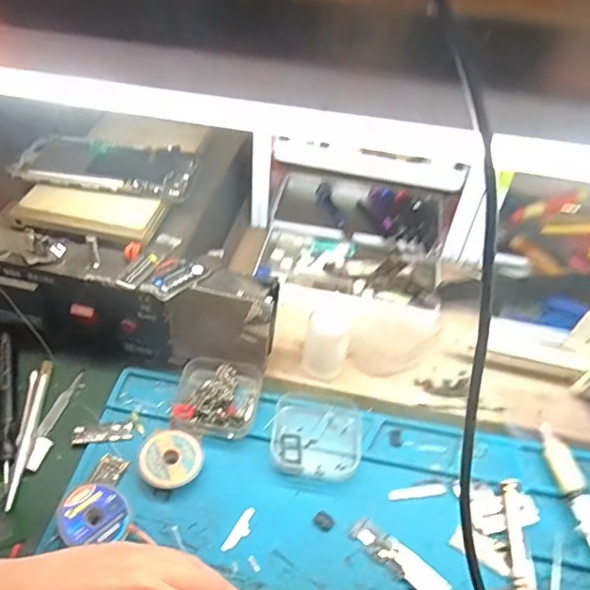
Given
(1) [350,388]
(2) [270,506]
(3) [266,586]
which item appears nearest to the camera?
(3) [266,586]

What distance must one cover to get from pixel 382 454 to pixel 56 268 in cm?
27.8

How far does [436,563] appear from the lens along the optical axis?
1.109 feet

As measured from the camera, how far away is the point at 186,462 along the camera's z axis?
364 millimetres

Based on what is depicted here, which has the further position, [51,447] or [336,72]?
[51,447]

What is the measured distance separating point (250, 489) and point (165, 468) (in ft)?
0.199

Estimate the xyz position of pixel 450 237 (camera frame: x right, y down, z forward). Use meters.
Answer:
(0.154, -0.057, 0.551)

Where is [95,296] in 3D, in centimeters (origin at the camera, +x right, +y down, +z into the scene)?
(-16.2, 0.1, 42.2)

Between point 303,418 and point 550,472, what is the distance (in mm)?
179

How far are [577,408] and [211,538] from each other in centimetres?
31.1

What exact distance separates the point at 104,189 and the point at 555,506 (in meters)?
0.408

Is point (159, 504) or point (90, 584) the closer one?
point (90, 584)

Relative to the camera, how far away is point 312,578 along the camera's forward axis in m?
0.326

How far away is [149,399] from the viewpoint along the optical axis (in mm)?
414

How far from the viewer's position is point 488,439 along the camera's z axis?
410 mm

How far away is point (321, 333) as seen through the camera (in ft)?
1.367

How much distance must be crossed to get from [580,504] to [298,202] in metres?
0.418

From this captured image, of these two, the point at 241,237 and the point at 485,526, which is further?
the point at 241,237

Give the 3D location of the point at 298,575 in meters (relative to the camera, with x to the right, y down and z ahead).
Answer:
(0.002, 0.176, 0.327)

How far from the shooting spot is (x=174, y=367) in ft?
1.434

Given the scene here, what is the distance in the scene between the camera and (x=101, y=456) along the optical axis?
371mm

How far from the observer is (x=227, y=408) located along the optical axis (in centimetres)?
40.2

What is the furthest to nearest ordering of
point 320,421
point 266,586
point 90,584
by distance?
point 320,421 → point 266,586 → point 90,584
